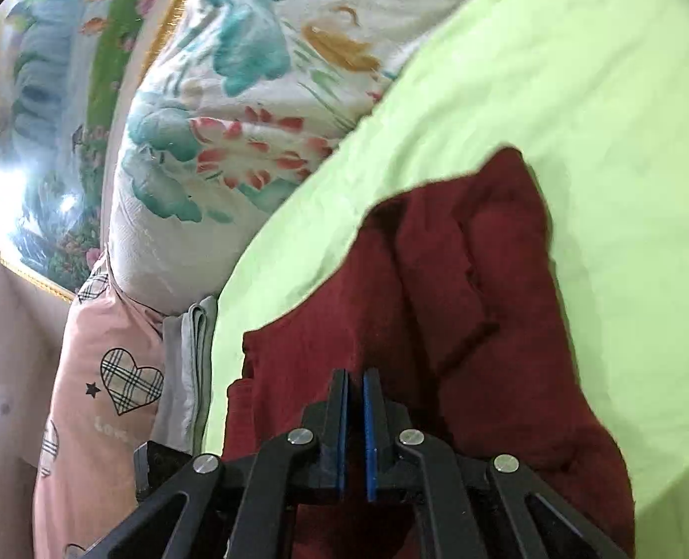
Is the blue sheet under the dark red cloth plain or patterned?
Plain, but it's light green, not blue.
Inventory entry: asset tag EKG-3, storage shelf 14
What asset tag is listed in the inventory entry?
The asset tag listed is EKG-3.
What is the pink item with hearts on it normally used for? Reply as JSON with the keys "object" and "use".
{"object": "pillow", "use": "supporting the head while resting or sleeping"}
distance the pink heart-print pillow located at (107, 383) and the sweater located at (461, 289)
about 85.8 cm
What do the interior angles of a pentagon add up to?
The interior angles of a pentagon add up to 540 degrees.
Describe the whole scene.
A black gripper points at a rumpled dark red cloth item lying on a light green sheet. Beyond it are a white floral bundle, a folded gray cloth and a pink pillow with plaid hearts. A colorful, shiny picture with a gold edge is in the upper left.
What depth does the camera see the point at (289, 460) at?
about 6.5 cm
